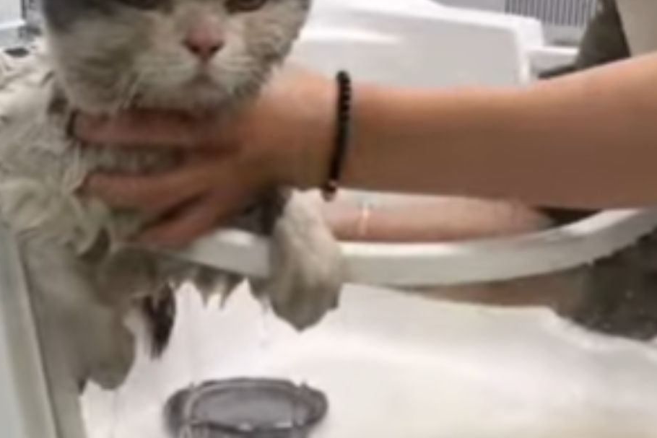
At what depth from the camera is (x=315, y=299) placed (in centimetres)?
71

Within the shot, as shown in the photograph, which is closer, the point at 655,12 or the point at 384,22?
the point at 655,12

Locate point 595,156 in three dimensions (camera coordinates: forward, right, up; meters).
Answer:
(0.72, 0.13, 0.03)

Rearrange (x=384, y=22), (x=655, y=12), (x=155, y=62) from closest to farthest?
(x=155, y=62), (x=655, y=12), (x=384, y=22)

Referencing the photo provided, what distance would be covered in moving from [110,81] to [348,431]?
388 mm

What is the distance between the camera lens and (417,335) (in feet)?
3.22

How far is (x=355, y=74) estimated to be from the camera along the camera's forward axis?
1033mm

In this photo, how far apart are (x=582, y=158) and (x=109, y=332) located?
0.80ft

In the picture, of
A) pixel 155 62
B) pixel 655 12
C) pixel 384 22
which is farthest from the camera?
pixel 384 22

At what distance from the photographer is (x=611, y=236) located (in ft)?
2.58

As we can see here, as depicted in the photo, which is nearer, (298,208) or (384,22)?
(298,208)

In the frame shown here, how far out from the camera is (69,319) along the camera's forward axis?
2.37ft

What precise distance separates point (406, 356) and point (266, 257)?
0.33 meters

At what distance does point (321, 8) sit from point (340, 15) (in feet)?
0.09

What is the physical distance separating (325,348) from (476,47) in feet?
0.93

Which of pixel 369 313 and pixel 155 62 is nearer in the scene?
pixel 155 62

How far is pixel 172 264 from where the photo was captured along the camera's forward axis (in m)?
0.71

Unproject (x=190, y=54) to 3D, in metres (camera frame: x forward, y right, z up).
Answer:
(0.63, -0.06, 0.07)

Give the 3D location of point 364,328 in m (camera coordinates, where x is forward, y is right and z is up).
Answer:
(0.92, 0.02, -0.07)

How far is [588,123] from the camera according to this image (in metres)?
0.71

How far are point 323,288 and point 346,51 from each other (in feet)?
1.39

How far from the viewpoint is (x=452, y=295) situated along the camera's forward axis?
0.82 m

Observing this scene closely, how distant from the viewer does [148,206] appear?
685 mm
